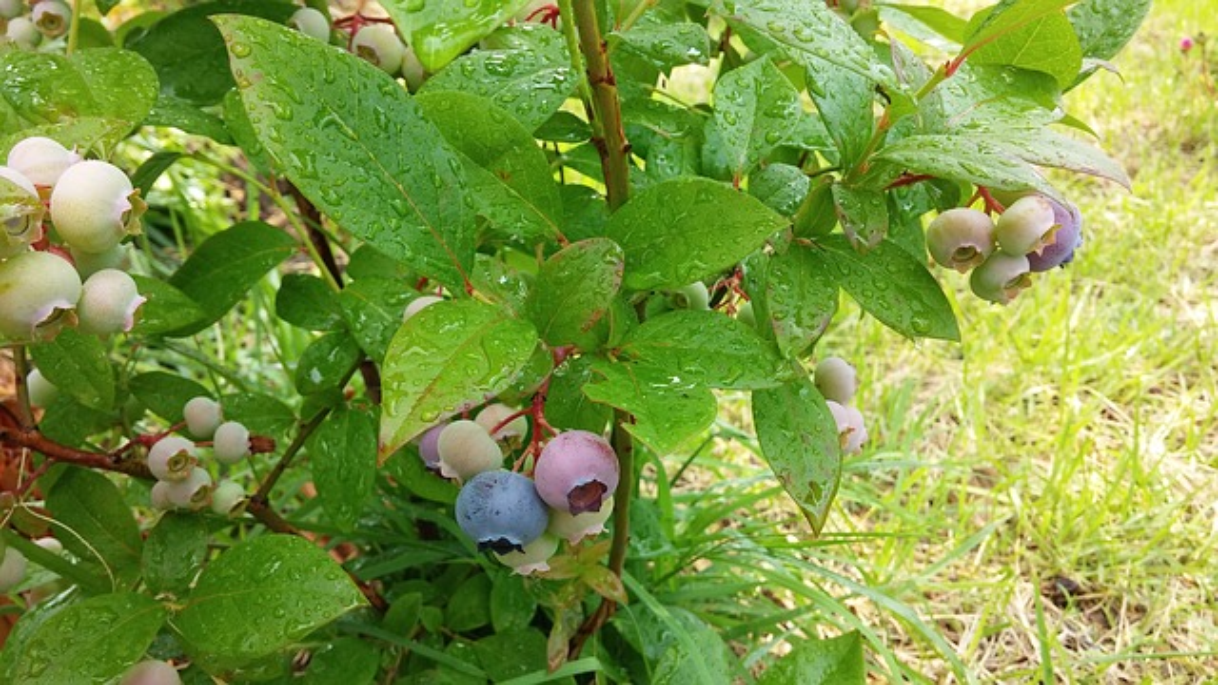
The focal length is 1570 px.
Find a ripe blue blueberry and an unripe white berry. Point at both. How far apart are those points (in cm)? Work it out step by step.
Ripe blue blueberry: at (501, 510), depth ≈ 25.6 cm
Unripe white berry: at (96, 206), depth ≈ 23.8 cm
Offset across the image ≈ 7.7 cm
Depth offset = 25.6 − 23.8 = 1.8 cm
Straight-line distance = √(offset across the image² + depth offset²) = √(7.7² + 1.8²) = 7.9 cm
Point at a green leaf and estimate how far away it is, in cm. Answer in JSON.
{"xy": [354, 147], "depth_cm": 24.1}
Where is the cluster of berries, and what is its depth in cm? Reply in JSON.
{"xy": [518, 495], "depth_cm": 25.6}
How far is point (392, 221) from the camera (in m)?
0.246
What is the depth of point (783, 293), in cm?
26.9
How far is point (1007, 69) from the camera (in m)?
0.276
